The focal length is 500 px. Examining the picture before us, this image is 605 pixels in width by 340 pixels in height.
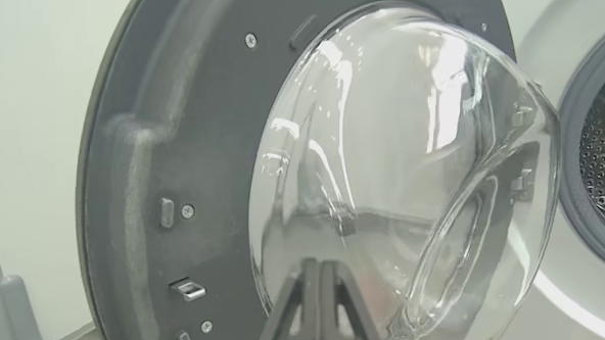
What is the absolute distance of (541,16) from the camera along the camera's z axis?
0.551 m

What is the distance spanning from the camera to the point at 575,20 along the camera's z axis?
1.790ft

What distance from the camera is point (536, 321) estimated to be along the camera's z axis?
62.4 cm

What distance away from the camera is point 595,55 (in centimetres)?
54.6

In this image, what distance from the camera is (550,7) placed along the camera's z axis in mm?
546
